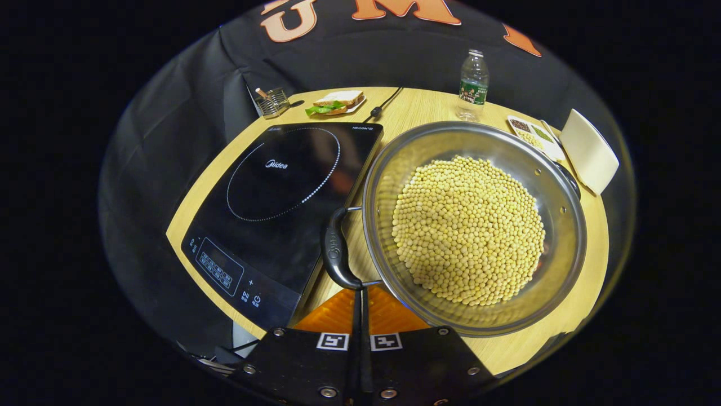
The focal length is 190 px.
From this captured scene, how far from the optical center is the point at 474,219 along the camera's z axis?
0.621 feet

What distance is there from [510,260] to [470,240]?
6.1 centimetres

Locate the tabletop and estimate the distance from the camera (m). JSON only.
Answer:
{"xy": [428, 104], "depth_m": 0.390}

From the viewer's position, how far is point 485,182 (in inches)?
8.41

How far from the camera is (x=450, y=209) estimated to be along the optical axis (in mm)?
203

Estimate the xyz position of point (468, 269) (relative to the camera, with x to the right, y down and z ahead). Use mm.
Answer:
(114, 75, 156)

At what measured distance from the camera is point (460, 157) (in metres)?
0.233

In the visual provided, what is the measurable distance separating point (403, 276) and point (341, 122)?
27.5cm

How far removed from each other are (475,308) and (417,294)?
0.070 metres

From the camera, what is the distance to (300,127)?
0.288 metres

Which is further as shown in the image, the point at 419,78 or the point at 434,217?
the point at 419,78

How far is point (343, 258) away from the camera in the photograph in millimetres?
138

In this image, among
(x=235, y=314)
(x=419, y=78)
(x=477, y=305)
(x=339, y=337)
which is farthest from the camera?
(x=419, y=78)

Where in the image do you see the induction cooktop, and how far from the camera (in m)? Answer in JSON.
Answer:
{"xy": [281, 197], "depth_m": 0.205}

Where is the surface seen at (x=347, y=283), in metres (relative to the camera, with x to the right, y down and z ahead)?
(-0.010, 0.066, 0.126)

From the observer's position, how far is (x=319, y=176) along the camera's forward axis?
21.4 cm

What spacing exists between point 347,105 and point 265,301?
43.9cm

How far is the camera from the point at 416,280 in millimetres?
164

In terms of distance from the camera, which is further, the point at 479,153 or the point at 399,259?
the point at 479,153
